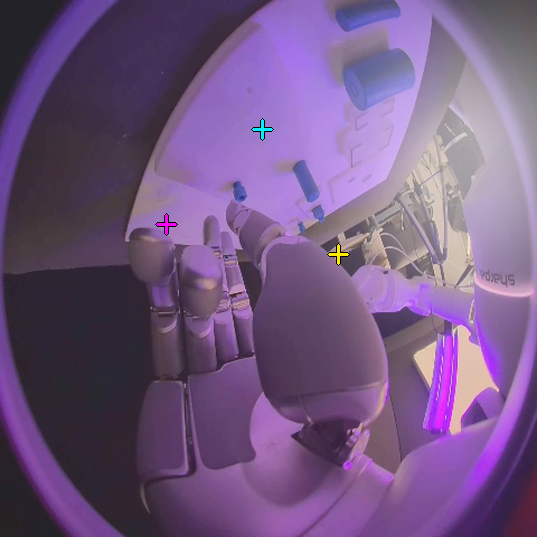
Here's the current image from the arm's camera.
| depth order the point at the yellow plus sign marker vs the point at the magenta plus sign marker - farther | the point at the yellow plus sign marker |
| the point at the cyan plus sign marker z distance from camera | 11.0 centimetres |
